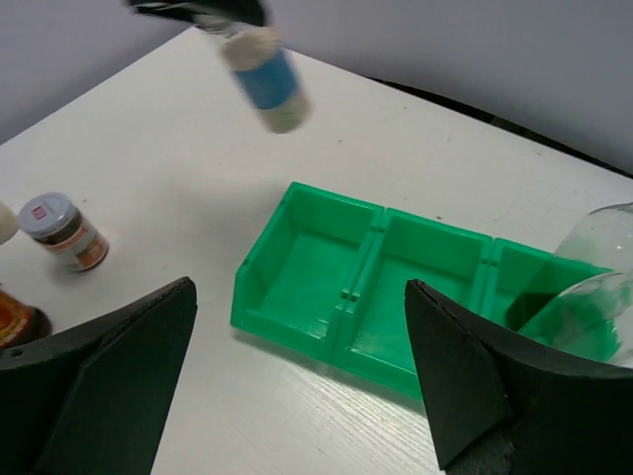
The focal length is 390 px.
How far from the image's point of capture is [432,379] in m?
0.115

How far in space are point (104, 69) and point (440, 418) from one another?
940 mm

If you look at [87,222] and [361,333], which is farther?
[87,222]

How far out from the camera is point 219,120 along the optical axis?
0.682m

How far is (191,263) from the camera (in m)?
0.517

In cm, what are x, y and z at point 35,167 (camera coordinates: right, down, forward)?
(-47.5, -12.8, 64.5)

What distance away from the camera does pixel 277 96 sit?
0.386m

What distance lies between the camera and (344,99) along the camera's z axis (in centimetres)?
68.9

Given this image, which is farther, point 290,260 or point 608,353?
point 290,260

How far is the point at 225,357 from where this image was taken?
0.441m

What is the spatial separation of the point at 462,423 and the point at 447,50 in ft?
2.195

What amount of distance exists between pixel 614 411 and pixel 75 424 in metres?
0.091

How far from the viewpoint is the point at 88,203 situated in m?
0.592

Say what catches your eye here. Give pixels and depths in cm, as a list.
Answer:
- silver-lidded shaker (265, 81): 36.0 cm

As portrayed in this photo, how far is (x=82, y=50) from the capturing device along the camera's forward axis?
0.752m

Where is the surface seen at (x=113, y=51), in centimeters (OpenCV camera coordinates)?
(-42.4, -39.9, 79.8)

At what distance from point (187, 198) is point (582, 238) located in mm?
496

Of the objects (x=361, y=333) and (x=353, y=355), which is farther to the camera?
(x=361, y=333)
